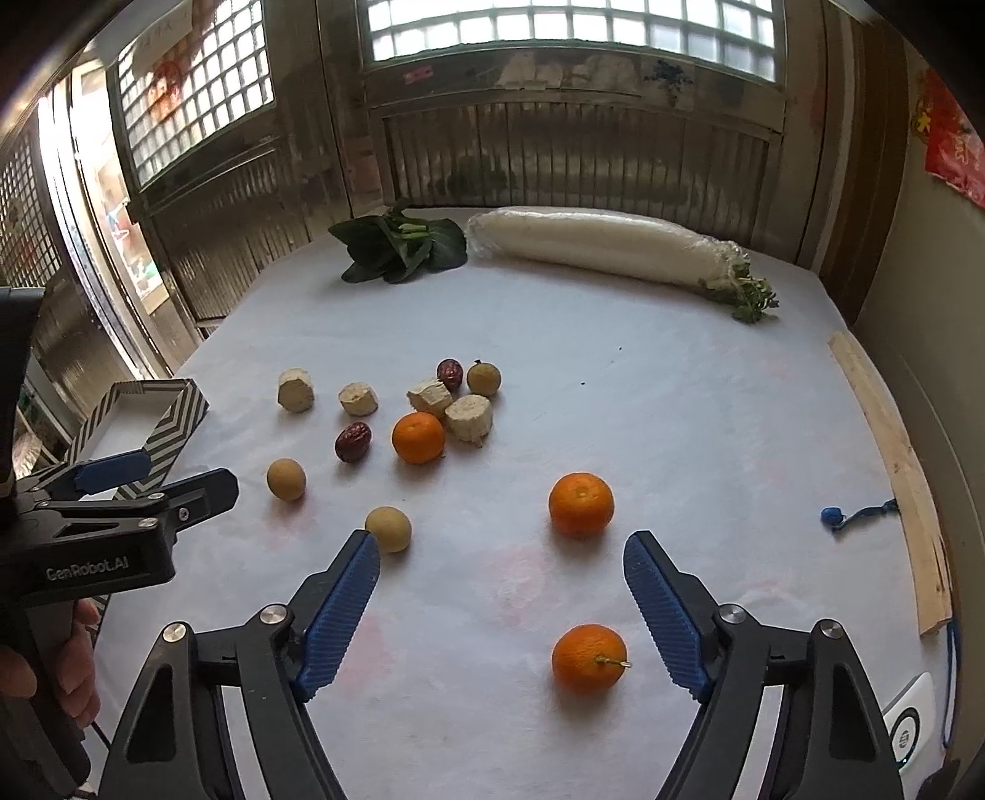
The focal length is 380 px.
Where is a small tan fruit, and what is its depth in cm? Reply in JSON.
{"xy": [388, 523], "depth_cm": 18.5}
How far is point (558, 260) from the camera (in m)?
0.38
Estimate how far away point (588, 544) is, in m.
0.19
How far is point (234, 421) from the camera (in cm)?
27.5
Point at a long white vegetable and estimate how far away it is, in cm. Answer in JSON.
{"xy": [631, 245], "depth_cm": 33.1}
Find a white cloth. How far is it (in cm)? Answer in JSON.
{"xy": [723, 431], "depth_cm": 22.9}
